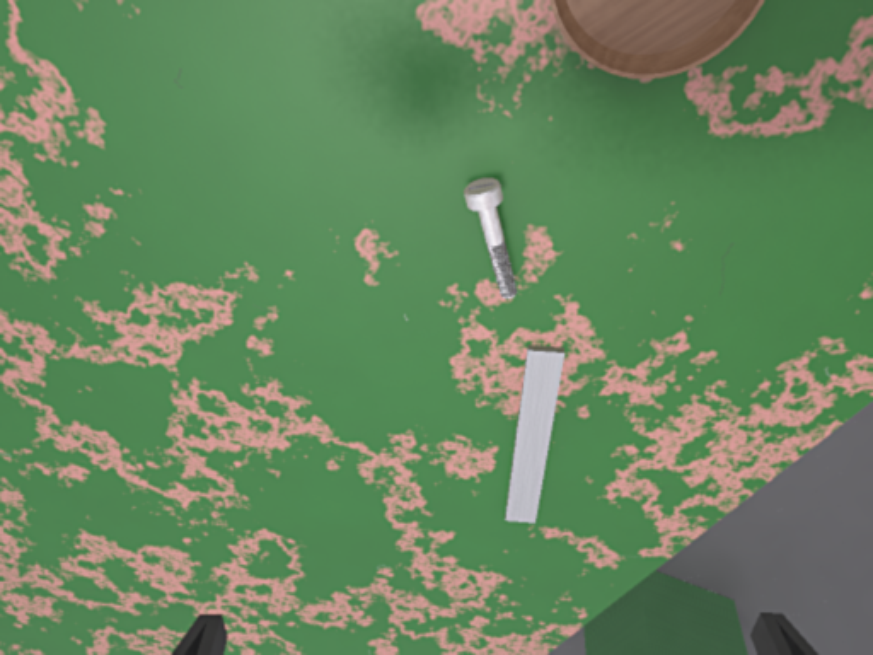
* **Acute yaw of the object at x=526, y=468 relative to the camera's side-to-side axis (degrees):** 89 deg
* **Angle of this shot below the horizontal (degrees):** 51 deg
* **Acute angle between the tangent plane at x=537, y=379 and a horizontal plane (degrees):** 0 deg
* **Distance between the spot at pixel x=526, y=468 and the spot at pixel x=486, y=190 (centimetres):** 13.6 centimeters
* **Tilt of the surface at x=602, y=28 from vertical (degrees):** 90 deg
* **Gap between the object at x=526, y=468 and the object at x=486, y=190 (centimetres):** 2.8 centimeters
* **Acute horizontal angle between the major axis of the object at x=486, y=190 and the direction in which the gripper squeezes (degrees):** 74 deg
